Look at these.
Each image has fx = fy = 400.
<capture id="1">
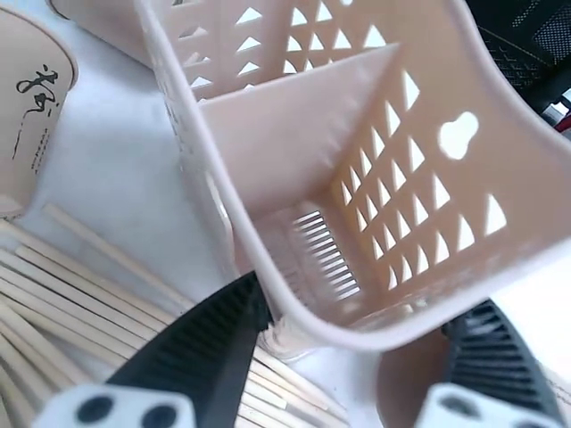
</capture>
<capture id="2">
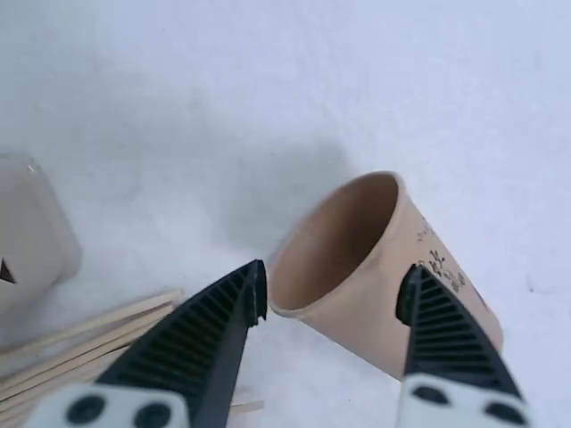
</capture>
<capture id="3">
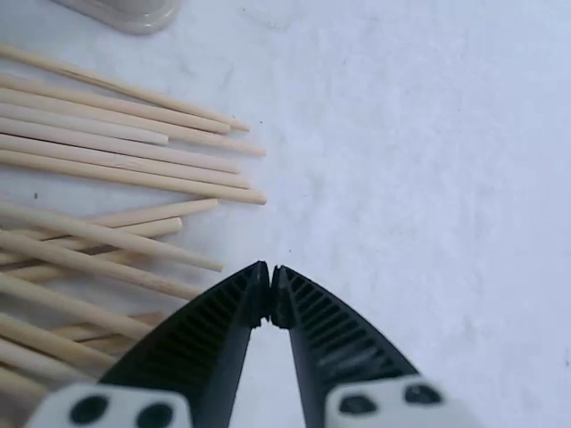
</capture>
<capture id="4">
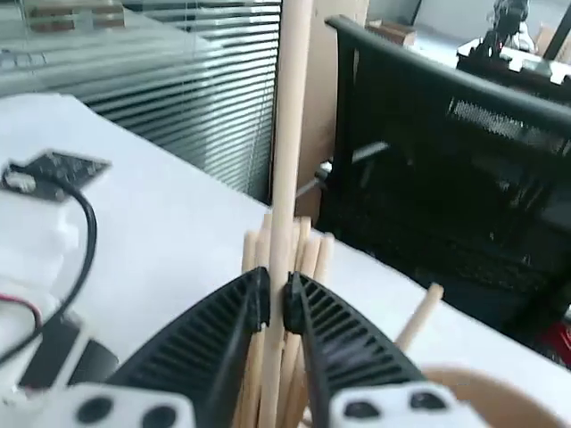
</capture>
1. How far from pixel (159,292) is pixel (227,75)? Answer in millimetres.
Best guess: 789 mm.
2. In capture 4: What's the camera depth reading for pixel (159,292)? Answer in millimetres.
About 361 mm from the camera.
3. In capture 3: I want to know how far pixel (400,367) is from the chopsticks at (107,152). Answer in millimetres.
Best guess: 125 mm.
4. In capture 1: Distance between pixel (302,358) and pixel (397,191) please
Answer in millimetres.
Estimated: 105 mm.
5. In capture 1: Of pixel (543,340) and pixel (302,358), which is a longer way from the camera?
Pixel (543,340) is the more distant one.
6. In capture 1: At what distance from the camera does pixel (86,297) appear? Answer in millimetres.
I'd say 207 mm.
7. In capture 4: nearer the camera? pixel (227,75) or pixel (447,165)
Pixel (447,165) is nearer the lens.
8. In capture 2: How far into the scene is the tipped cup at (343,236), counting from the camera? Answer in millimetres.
The tipped cup at (343,236) sits about 204 mm away.
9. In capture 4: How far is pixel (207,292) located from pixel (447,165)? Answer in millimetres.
I'd say 374 mm.
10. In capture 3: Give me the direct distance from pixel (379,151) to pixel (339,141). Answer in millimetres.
The distance is about 21 mm.
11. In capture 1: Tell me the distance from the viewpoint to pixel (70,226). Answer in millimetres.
It's roughly 224 mm from the lens.
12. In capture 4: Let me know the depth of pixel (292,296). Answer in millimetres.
I'd estimate 123 mm.
